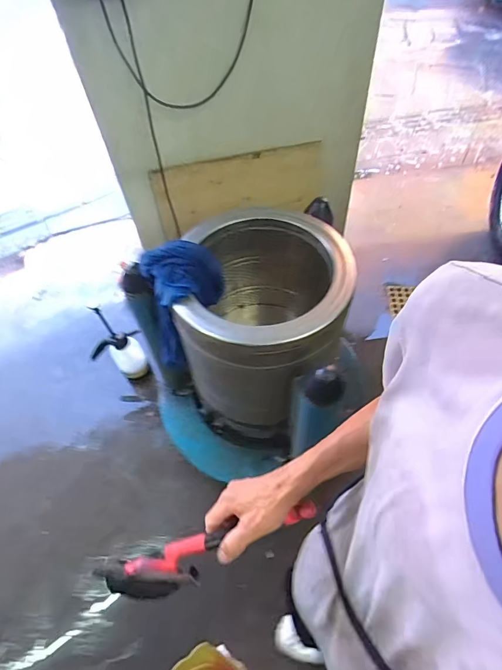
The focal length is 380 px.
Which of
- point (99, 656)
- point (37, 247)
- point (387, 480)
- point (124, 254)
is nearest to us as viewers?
point (387, 480)

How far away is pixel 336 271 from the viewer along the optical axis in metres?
0.957

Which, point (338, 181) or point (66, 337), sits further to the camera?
point (66, 337)

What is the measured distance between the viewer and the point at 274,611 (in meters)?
1.283

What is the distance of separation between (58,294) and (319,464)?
194.4 centimetres

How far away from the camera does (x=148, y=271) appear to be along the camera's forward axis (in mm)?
968

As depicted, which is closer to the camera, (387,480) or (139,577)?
(387,480)

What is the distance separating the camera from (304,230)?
3.519 feet

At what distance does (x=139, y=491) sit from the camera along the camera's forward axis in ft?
4.466

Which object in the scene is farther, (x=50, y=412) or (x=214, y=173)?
(x=50, y=412)

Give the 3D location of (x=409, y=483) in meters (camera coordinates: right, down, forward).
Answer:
(0.115, 0.108, 0.276)

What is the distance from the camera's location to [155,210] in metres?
1.341

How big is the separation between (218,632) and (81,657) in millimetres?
411

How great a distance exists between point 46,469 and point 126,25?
55.13 inches

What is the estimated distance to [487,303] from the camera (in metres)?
0.241

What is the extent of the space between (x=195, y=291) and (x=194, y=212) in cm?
54.3

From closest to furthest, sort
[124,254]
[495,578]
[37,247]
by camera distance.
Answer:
[495,578], [124,254], [37,247]

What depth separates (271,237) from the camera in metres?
1.165

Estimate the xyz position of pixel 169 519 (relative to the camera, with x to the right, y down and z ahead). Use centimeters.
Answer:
(-29.0, 65.8, 136.0)

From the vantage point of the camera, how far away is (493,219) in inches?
79.05

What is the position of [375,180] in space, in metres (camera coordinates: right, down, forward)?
(0.835, -1.032, 2.555)

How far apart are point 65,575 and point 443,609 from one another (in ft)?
4.572

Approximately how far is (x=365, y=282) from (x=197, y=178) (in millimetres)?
1232
